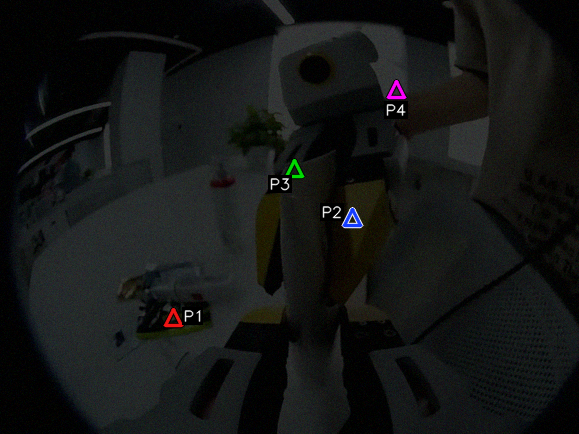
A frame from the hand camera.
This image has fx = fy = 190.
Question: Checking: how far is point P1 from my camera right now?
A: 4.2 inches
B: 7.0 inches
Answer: B

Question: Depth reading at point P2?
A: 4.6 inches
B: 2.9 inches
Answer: B

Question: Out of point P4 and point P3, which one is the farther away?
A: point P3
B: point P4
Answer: B

